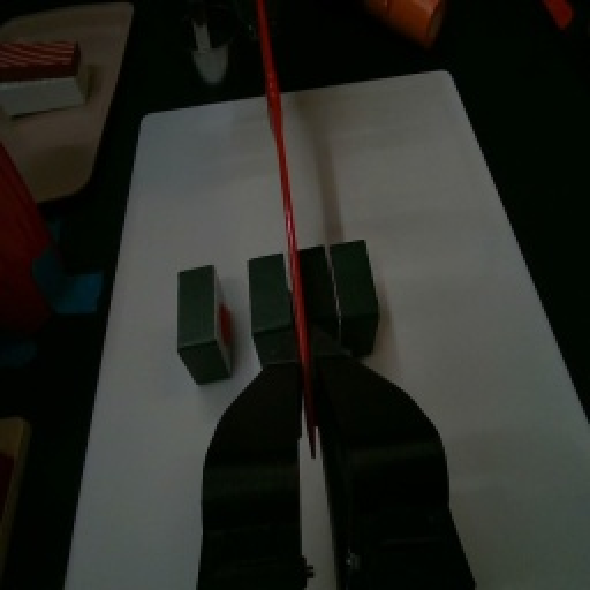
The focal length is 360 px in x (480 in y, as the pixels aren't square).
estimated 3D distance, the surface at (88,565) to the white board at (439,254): 0.250 m
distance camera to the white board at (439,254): 0.245 m
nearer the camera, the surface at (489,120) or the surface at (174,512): The surface at (174,512)
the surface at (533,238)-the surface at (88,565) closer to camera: The surface at (88,565)
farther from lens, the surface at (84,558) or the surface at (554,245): The surface at (554,245)
